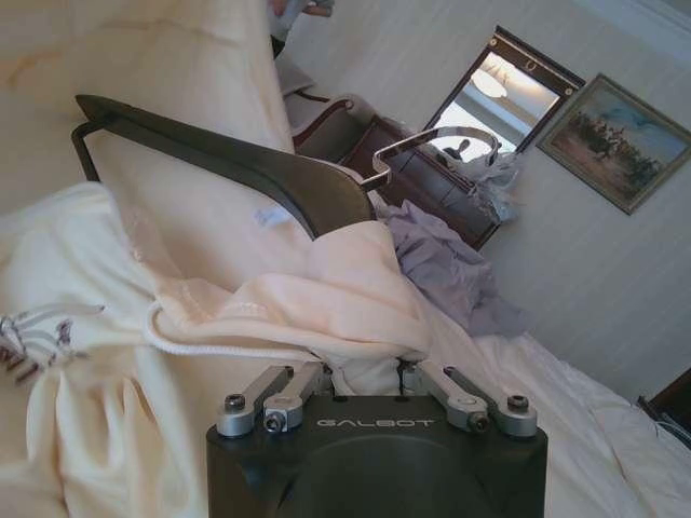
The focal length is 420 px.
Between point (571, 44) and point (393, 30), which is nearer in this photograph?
point (571, 44)

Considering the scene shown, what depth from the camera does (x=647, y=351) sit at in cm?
290.6

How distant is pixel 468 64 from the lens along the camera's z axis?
10.392ft

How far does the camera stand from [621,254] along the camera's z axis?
2920 millimetres

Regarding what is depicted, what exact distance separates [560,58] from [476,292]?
9.085ft

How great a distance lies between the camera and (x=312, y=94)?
3627mm

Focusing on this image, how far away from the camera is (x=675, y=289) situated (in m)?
2.821

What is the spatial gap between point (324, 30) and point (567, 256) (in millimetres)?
2656

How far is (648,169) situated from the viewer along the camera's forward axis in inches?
110.88

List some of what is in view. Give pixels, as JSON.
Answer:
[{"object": "black hanger", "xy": [228, 162]}]

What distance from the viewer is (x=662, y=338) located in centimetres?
286.8

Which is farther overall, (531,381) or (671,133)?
(671,133)

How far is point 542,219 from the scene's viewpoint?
10.106 feet

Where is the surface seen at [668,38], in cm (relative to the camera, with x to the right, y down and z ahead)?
(212.1, -145.0, 272.9)

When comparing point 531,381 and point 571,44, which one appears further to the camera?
point 571,44

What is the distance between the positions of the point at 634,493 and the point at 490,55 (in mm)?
3114

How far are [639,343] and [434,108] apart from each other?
225.1 centimetres

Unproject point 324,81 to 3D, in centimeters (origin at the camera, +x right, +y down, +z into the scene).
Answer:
(-14.3, -153.3, 358.3)
